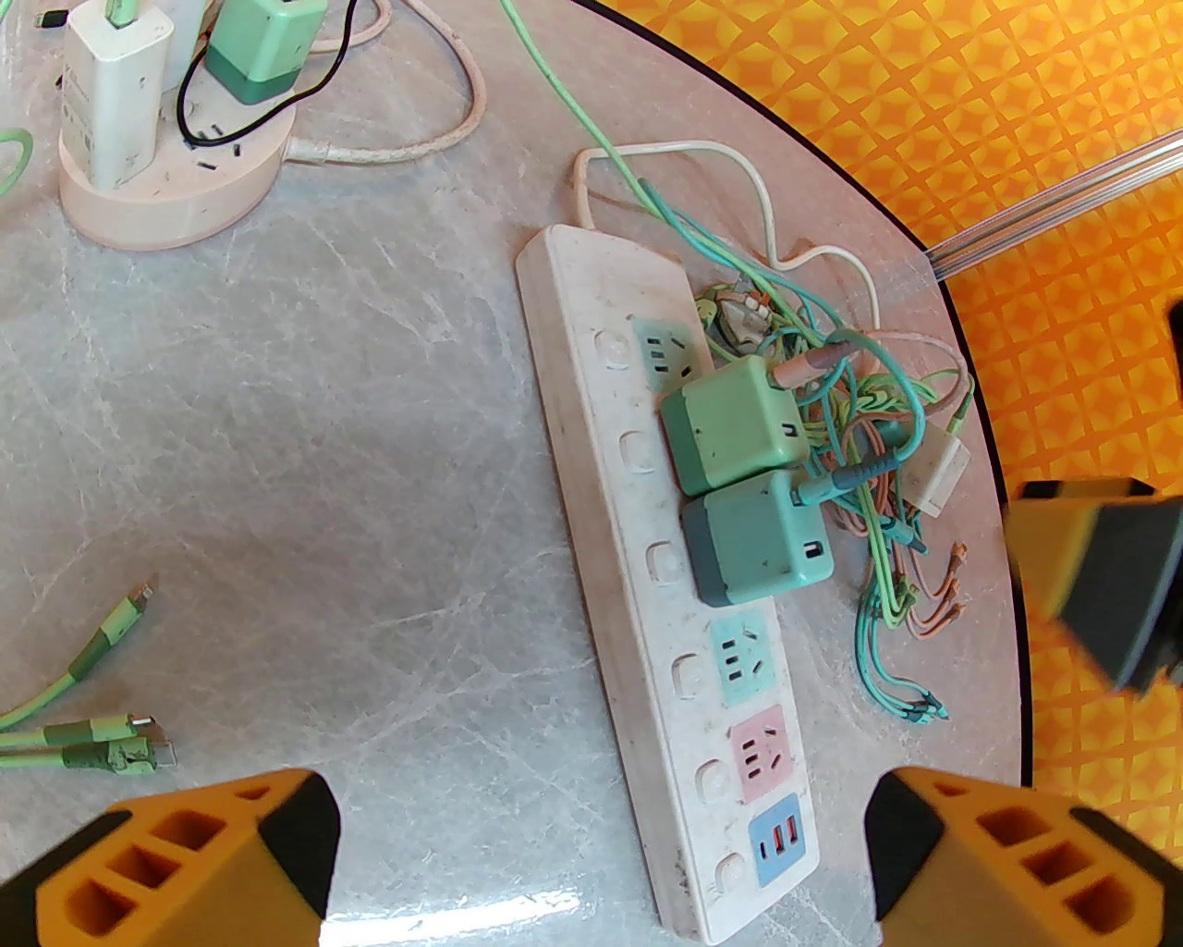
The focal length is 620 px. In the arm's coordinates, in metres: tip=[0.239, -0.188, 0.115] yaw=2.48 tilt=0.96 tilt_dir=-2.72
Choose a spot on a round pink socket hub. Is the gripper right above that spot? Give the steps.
Round pink socket hub: at (167, 199)
Going straight down, the gripper lands at: (362, 735)
Gap right in the image ≈ -0.099 m
Gap up in the image ≈ 0.151 m
Image right, in the arm's axes = (cos(yaw), sin(yaw)) = (cos(2.48), sin(2.48)) = (-0.789, 0.614)
Image up, in the arm's axes = (-sin(yaw), cos(yaw)) = (-0.614, -0.789)
Move = gap right · image right + gap up · image up = -0.099 · (-0.789, 0.614) + 0.151 · (-0.614, -0.789) = (-0.015, -0.180) m
Target = tip + move = (0.239, -0.188) + (-0.015, -0.180) = (0.224, -0.368) m
Distance to move = √((-0.015)² + (-0.180)²) = 0.181 m
Lined up (within 0.02 m)? 0.181 ≥ 0.02, so no
